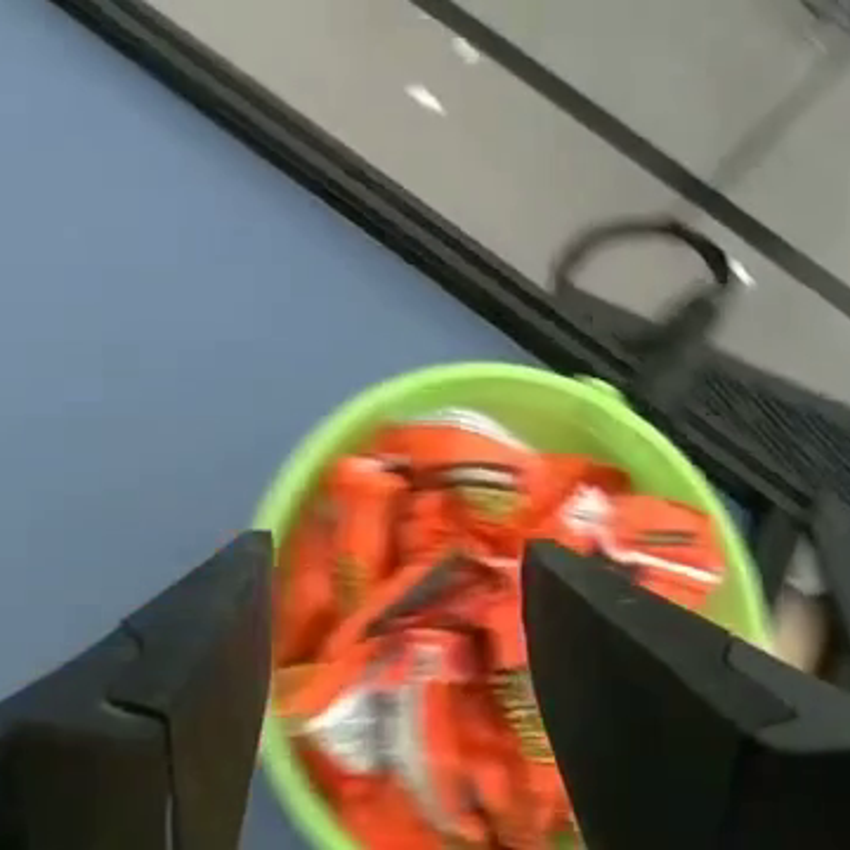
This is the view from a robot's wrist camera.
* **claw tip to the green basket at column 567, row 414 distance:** 14.3 cm.
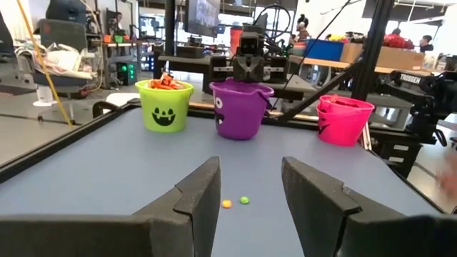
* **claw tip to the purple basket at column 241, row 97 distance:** 43.8 cm.
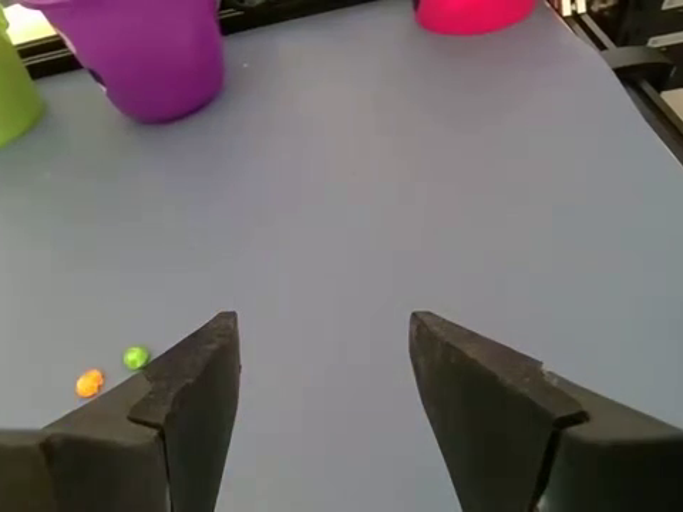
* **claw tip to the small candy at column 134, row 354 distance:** 19.4 cm.
